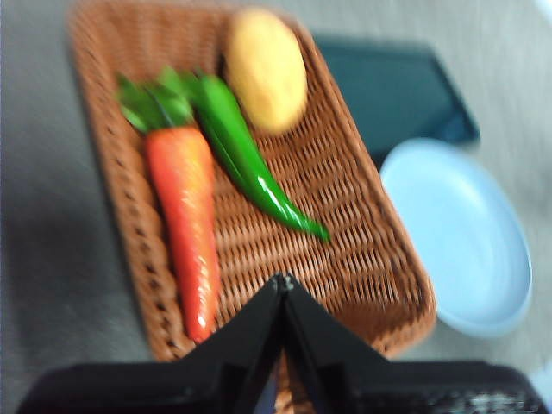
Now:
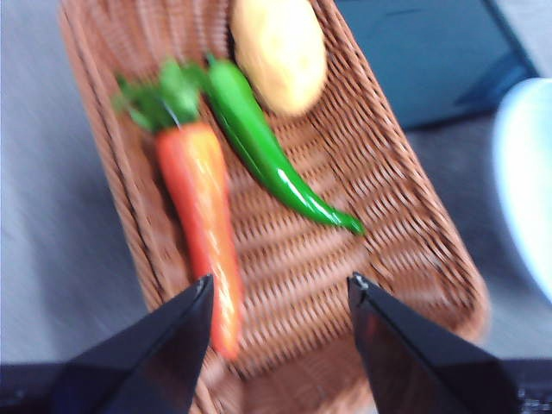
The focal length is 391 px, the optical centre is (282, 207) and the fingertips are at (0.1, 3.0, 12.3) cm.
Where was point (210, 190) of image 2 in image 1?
[197, 187]
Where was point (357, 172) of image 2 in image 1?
[326, 185]
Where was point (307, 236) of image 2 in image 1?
[279, 240]
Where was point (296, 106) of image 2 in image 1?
[277, 123]
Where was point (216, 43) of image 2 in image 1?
[205, 64]
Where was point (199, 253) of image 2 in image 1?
[182, 243]
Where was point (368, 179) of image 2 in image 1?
[336, 192]
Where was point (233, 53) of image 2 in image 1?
[222, 74]
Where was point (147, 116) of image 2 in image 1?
[142, 117]
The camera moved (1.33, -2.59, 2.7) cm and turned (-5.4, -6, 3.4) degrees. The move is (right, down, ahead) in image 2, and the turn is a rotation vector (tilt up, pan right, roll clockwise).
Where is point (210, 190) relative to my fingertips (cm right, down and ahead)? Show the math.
In image 1: (197, 187)
Lens distortion: small
Corrected for the turn = (197, 187) rotated by (5.4, 6, -3.4) degrees = (236, 154)
Disparity in y = 154 - 190 = -36 px
Pixels from centre = 154 - 207 = -53 px
Depth = (focal length * move down - pixels from centre * move ahead) / disparity = (391 * (-2.59) - (-53) * 2.7) / (-36) = (-1012.69 - (-143.1)) / (-36) = -869.59 / (-36) = 24.2 cm
Right of the camera = (x - centre x) * depth / focal length = (210 - 282) * 24.2 / 391 = -4.5 cm
Down from the camera = (y - centre y) * depth / focal length = (190 - 207) * 24.2 / 391 = -1.1 cm
From the fingertips = (right, down, depth) - fingertips = (-4.5, -1.1, 24.2) - (0.1, 3.0, 12.3) = (-4.6, -4.1, 11.9) cm
Between the fingers? no
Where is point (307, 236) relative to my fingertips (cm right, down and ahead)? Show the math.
In image 1: (279, 240)
Lens distortion: small
Corrected for the turn = (279, 240) rotated by (5.4, 6, -3.4) degrees = (321, 202)
Disparity in y = 202 - 236 = -34 px
Pixels from centre = 202 - 207 = -5 px
Depth = (focal length * move down - pixels from centre * move ahead) / disparity = (391 * (-2.59) - (-5) * 2.7) / (-34) = (-1012.69 - (-13.5)) / (-34) = -999.19 / (-34) = 29.4 cm
Right of the camera = (x - centre x) * depth / focal length = (307 - 282) * 29.4 / 391 = 1.9 cm
Down from the camera = (y - centre y) * depth / focal length = (236 - 207) * 29.4 / 391 = 2.2 cm
From the fingertips = (right, down, depth) - fingertips = (1.9, 2.2, 29.4) - (0.1, 3.0, 12.3) = (1.8, -0.8, 17.1) cm
Between the fingers? no
